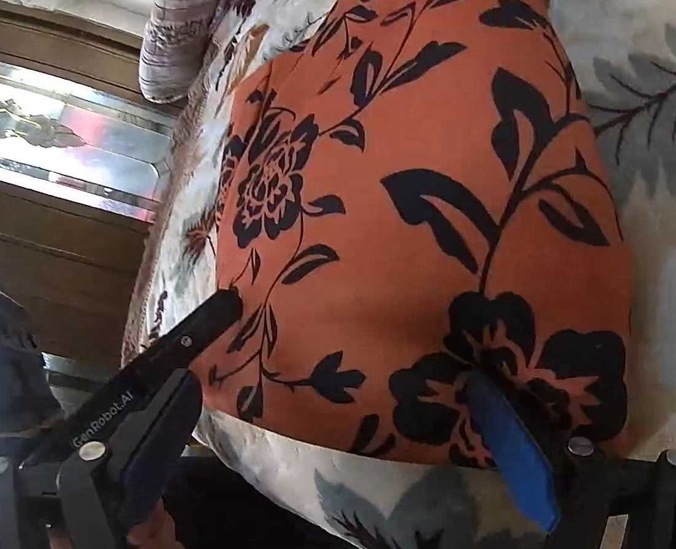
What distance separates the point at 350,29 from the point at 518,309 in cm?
16.8

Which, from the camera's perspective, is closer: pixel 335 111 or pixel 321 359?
pixel 321 359

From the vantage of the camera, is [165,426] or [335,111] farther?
[335,111]

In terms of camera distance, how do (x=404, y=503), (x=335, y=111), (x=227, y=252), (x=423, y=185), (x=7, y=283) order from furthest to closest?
1. (x=7, y=283)
2. (x=227, y=252)
3. (x=335, y=111)
4. (x=404, y=503)
5. (x=423, y=185)

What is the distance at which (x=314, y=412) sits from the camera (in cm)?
14.0

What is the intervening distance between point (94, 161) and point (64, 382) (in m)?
0.63

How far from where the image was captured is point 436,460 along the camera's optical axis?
11.5cm

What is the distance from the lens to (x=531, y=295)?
0.09 metres

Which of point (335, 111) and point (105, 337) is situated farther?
point (105, 337)

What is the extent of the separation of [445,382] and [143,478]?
9.0cm

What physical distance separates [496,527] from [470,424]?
46mm

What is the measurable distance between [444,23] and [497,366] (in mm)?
121

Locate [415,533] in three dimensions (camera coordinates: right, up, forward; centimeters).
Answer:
(3.4, -11.2, 13.2)

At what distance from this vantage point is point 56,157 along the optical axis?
809mm

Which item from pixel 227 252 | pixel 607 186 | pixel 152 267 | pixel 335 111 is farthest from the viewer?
pixel 152 267

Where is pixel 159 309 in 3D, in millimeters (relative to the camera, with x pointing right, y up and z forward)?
(-248, -49, 481)

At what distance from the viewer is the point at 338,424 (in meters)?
0.13

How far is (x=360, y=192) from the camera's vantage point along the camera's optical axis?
0.14 meters

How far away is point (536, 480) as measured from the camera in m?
0.07

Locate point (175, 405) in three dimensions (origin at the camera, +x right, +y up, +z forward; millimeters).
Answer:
(-43, -36, 90)

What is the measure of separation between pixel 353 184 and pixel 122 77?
1.19 m

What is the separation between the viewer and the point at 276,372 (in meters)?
0.15

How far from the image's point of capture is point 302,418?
0.14 m
